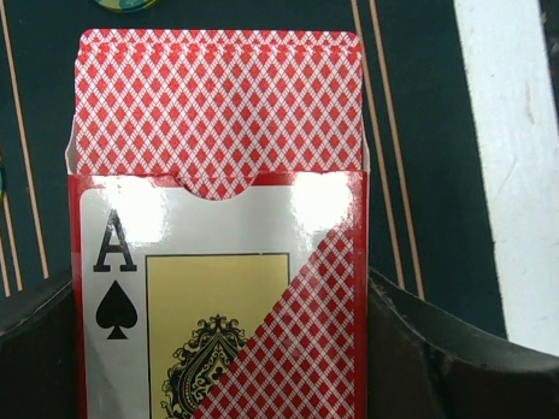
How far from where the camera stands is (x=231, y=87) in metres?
0.10

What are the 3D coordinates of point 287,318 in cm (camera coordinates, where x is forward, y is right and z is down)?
(9.0, 0.1, 2.1)

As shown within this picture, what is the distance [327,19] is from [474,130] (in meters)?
0.08

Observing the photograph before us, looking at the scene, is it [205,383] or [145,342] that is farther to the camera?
[205,383]

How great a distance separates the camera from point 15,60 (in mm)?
199

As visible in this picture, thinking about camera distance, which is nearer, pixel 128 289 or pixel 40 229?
pixel 128 289

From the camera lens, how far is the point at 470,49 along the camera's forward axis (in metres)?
0.20

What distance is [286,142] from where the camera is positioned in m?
0.10

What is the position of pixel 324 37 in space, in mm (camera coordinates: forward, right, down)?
(104, 10, -38)

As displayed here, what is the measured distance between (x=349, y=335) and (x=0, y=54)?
0.636ft

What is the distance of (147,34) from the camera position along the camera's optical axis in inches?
4.00

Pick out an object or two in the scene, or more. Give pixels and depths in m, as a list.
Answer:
- card box [223,319]: 0.098 m

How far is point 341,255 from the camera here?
101 mm

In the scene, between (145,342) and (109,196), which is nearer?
(145,342)

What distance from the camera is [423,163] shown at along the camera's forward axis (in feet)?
0.66

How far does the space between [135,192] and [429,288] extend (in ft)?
0.47

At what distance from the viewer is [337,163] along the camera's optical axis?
10.2cm

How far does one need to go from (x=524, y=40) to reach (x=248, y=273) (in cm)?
16.9
